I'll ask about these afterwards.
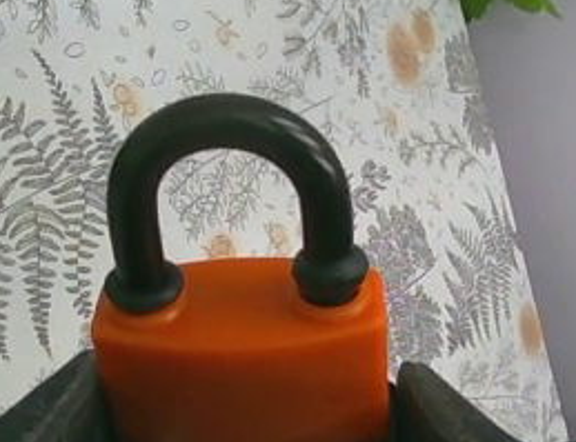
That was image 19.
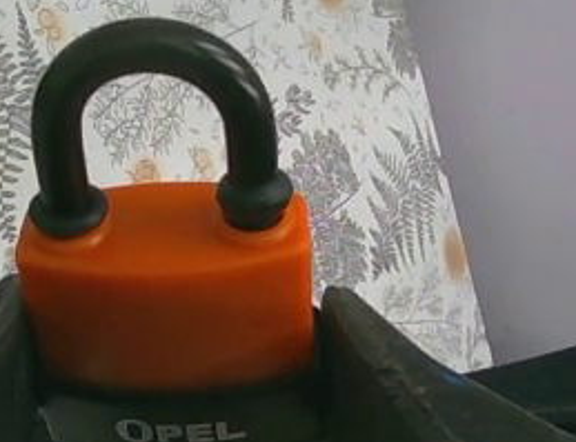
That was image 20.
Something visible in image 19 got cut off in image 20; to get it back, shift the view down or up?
up
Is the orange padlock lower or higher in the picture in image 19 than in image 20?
lower
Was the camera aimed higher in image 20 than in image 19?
no
